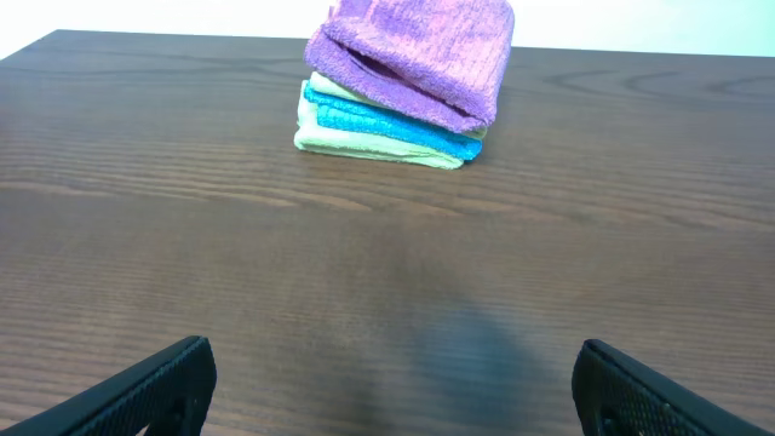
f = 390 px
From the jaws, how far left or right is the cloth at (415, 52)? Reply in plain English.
Centering the tool tip on the cloth at (415, 52) calls for a sideways translation of 2.0 cm to the right.
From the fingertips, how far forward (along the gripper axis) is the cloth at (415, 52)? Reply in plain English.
The axial distance from the jaws to the cloth at (415, 52) is 26.1 cm.
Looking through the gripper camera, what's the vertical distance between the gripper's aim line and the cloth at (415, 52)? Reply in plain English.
The up/down offset of the cloth at (415, 52) from the tool axis, in the gripper's own frame, is 5.4 cm up.
